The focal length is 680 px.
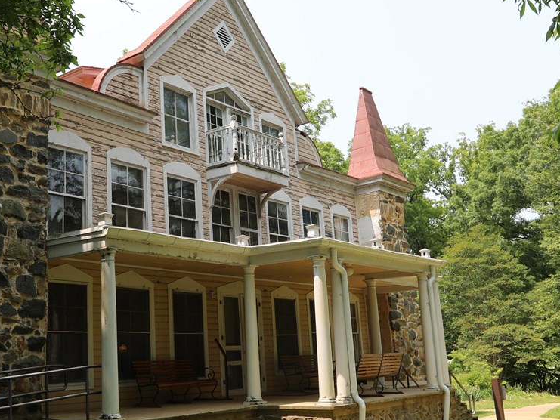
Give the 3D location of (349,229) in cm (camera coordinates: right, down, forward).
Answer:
(193, 55, 2022)

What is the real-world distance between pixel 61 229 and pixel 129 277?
1.98 metres

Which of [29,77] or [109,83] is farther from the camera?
[109,83]

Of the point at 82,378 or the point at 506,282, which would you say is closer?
the point at 82,378

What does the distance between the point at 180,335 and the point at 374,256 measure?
425 centimetres

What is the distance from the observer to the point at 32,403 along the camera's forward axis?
371 inches

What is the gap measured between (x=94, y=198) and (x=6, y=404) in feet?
13.4

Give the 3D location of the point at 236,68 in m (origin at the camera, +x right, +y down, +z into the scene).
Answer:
(-1.09, -3.49, 16.87)

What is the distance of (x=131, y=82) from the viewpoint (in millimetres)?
13913

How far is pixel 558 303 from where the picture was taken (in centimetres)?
2826

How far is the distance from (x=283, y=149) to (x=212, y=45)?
3016 mm

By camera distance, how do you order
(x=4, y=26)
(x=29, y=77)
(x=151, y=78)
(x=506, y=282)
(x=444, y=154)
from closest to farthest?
1. (x=4, y=26)
2. (x=29, y=77)
3. (x=151, y=78)
4. (x=506, y=282)
5. (x=444, y=154)

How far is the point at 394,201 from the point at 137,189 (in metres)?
10.4

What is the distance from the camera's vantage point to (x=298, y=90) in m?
36.0

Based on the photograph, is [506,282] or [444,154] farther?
[444,154]

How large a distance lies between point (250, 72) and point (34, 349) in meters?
9.50

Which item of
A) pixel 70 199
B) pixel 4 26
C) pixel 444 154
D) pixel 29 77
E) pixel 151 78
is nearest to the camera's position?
pixel 4 26

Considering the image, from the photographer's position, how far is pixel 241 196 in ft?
53.2

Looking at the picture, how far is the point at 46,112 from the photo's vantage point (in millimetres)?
11345

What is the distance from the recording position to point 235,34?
1712 cm

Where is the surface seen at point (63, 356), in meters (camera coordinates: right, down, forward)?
(-3.78, 2.56, 11.56)

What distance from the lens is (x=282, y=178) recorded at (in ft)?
52.7

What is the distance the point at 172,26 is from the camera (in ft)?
48.8
